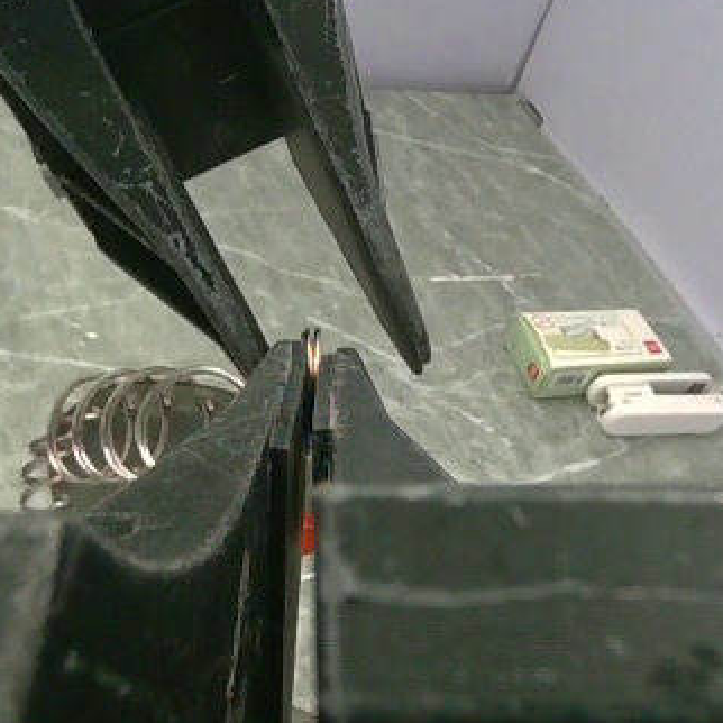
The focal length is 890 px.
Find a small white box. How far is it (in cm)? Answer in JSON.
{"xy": [591, 340], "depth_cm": 65.1}
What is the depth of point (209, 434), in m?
0.102
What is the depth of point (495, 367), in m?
0.657
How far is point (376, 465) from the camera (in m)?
0.091
